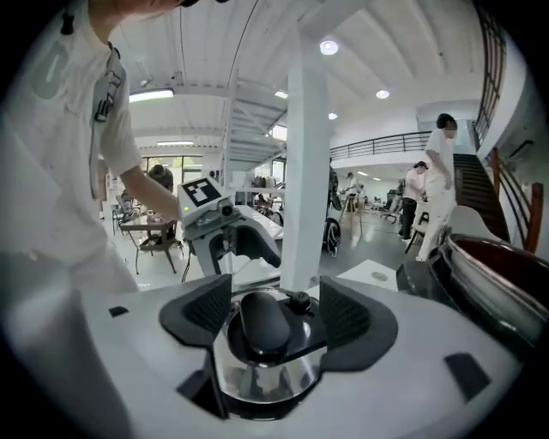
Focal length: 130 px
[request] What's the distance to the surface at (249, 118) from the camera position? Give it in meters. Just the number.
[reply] 1.29
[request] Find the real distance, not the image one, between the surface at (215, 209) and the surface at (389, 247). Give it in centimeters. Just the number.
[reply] 262
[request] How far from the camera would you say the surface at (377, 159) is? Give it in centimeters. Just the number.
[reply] 455
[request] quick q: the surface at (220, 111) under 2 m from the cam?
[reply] Nope.
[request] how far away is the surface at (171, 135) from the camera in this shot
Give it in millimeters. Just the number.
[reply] 2859
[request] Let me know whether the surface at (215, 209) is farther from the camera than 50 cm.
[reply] Nope.
